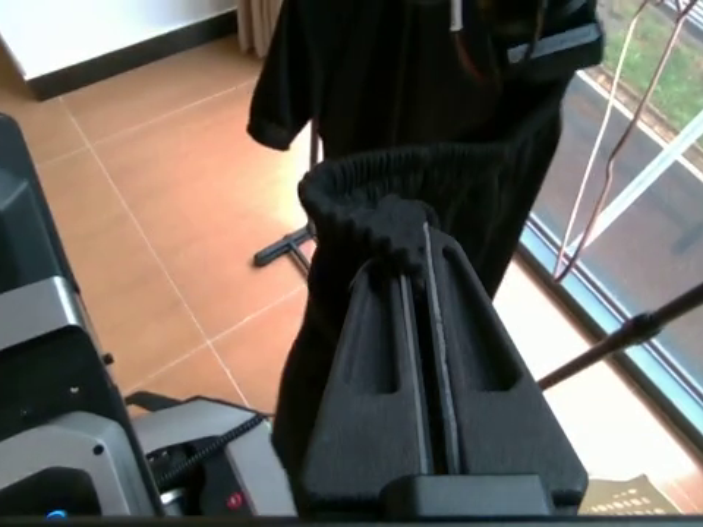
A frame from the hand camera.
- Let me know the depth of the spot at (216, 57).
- Approximately 184.8 cm.
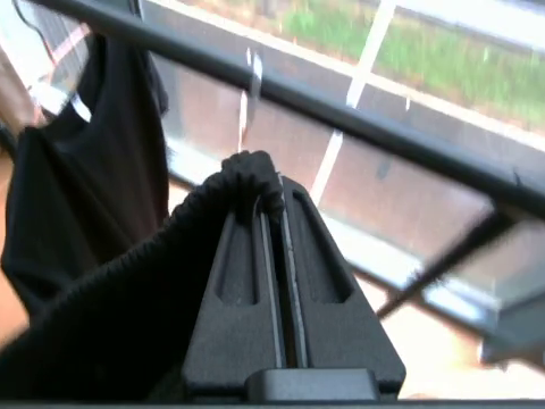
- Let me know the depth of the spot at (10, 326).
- Approximately 120.8 cm.
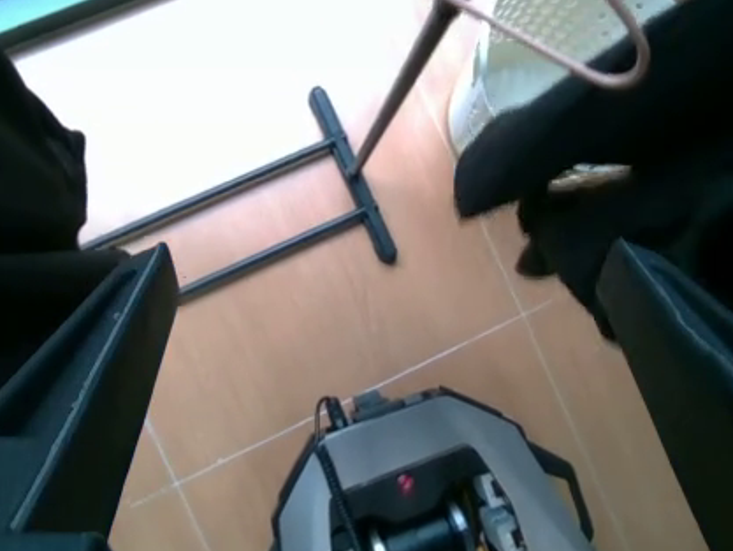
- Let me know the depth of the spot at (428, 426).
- Approximately 100.1 cm.
